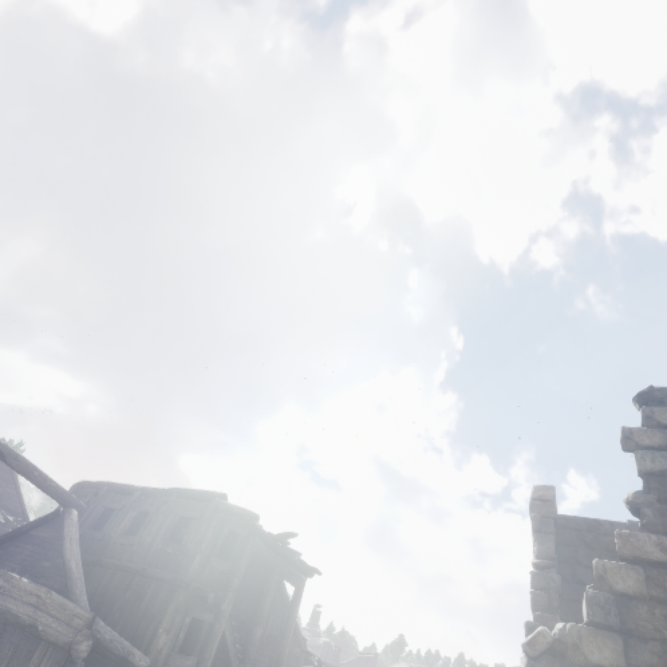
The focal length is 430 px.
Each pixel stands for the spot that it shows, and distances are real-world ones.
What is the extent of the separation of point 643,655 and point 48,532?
1652cm

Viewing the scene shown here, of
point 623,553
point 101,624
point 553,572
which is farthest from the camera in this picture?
point 101,624

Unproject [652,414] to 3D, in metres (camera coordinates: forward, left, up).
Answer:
(6.56, -5.05, -1.29)

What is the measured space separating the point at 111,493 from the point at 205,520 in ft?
19.8

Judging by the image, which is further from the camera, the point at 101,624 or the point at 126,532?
the point at 126,532

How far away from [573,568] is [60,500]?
15826mm

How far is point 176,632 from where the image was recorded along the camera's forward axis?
44.7 ft

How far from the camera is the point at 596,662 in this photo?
4.87 m

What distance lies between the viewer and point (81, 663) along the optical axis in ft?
34.9

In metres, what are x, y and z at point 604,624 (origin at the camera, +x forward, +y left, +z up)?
(5.05, -3.28, -3.52)

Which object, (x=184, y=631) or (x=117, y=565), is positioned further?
(x=117, y=565)

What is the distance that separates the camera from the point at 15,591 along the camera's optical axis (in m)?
9.87

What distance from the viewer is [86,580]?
51.9 ft

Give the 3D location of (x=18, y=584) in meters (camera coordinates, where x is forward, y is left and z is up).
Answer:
(9.94, 7.05, -5.66)

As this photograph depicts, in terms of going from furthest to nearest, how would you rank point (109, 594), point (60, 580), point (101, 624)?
point (109, 594) → point (60, 580) → point (101, 624)

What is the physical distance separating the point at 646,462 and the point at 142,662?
13.5m

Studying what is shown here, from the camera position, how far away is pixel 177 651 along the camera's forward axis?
13.5 metres

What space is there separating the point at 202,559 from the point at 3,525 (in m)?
16.0

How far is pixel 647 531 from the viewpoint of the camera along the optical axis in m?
5.60

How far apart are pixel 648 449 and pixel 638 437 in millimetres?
211

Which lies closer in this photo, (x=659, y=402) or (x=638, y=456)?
(x=638, y=456)

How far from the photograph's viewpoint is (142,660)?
12.0 m

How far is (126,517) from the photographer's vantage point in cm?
1739
